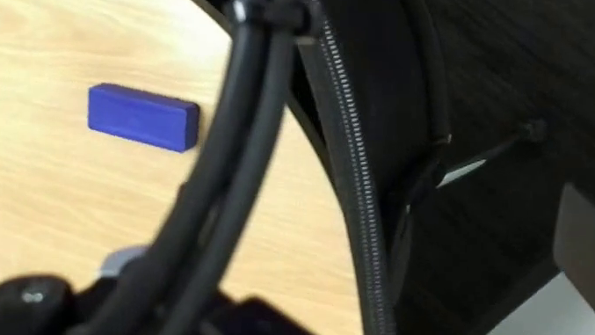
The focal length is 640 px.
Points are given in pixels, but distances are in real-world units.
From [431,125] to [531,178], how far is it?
56.1 centimetres

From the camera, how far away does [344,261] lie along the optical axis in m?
0.691

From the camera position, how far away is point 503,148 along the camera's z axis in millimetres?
1315

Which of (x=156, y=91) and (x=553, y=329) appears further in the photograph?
(x=553, y=329)

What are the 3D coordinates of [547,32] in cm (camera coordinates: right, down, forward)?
(48.3, -26.3, 126.8)

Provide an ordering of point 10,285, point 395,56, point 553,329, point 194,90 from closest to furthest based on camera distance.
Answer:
point 10,285
point 194,90
point 395,56
point 553,329

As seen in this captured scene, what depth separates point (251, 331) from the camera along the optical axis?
0.304 feet

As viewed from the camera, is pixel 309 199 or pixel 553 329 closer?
pixel 309 199

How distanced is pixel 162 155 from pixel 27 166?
19.3cm

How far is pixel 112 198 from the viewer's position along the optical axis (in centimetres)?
74.9

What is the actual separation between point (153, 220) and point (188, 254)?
25.89 inches

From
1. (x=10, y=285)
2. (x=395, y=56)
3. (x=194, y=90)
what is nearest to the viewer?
(x=10, y=285)

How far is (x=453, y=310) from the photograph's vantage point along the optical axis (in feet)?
4.931

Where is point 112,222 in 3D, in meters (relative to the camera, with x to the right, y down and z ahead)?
(-0.221, 0.065, 0.760)

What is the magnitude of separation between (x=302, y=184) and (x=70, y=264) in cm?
33.2

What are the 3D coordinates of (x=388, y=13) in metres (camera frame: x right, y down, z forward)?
(0.117, -0.201, 0.837)

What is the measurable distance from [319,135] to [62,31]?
0.309m

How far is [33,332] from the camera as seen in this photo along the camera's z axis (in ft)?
0.316

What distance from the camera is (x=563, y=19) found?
4.109ft

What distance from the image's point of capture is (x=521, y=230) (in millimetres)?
1398

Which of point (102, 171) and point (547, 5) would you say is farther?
point (547, 5)

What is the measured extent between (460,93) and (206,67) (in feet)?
2.681

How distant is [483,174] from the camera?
1386 millimetres
